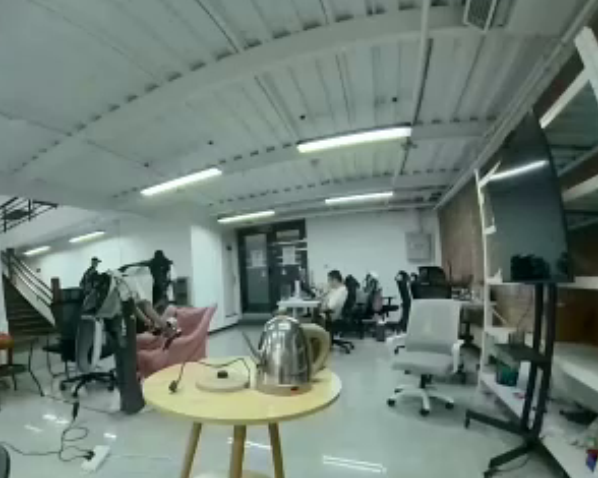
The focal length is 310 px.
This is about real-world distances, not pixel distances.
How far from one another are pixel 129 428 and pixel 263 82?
3296 millimetres

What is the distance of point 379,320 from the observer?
5.914m

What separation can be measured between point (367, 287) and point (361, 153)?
2342 mm

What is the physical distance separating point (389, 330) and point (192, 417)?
589.9 centimetres

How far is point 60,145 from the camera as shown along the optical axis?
9.688 feet

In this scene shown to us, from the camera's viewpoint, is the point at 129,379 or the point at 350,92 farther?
the point at 350,92

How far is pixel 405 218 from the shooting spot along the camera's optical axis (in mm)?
6746

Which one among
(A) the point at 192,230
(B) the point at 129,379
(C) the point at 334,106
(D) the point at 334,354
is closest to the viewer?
(B) the point at 129,379

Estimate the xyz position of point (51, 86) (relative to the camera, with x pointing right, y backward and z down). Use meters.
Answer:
(-1.912, -2.095, -1.512)

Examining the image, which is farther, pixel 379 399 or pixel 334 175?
pixel 334 175

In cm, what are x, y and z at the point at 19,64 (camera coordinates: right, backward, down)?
(-188.3, -169.1, -156.4)

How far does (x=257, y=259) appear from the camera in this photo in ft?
20.217

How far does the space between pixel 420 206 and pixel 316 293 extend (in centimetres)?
296.2

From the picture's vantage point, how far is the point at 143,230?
212.07 inches

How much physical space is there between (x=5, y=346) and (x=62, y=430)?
1.204 m

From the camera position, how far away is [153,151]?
3913 mm

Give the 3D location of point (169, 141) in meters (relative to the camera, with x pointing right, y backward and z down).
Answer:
(-1.514, -3.757, -1.308)

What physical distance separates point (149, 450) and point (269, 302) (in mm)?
4639

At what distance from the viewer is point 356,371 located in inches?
140.70

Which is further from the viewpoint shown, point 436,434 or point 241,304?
point 241,304

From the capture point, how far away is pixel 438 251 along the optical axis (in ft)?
21.902

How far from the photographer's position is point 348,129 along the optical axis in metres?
4.367

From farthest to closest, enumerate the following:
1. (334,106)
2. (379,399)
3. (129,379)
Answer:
(334,106)
(379,399)
(129,379)
